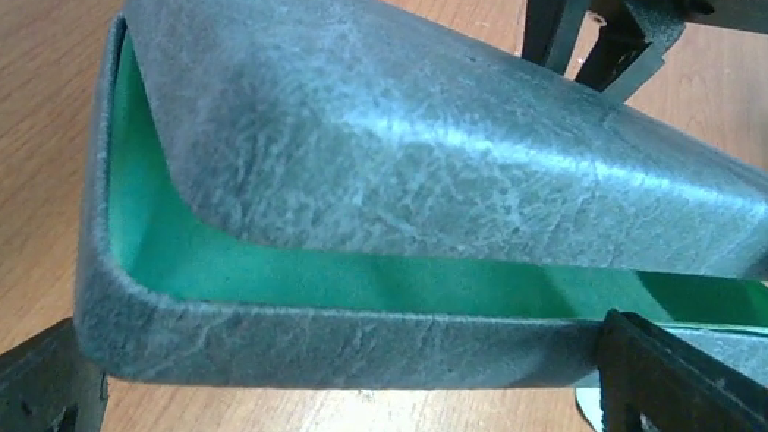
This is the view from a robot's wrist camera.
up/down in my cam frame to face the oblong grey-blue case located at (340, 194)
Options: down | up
up

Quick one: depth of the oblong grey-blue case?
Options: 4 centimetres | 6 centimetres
6 centimetres

